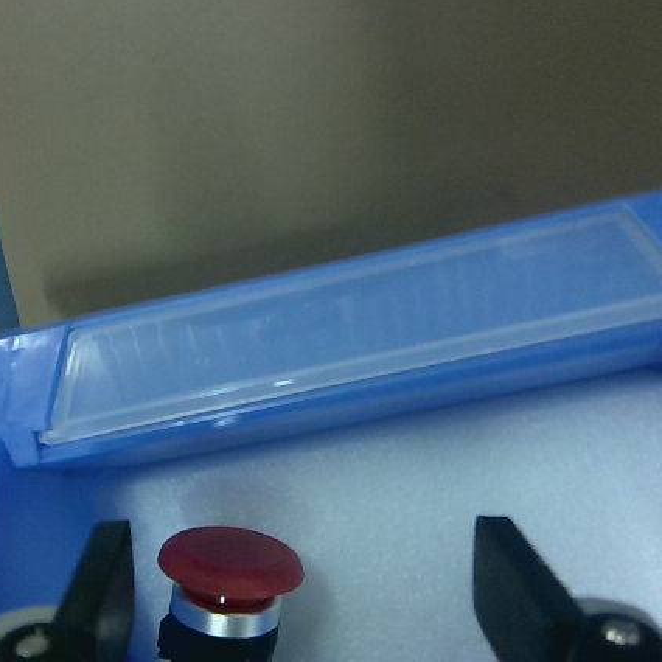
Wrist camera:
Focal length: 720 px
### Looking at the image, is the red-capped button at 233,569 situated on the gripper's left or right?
left

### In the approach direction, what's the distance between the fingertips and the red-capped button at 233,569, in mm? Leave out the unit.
18

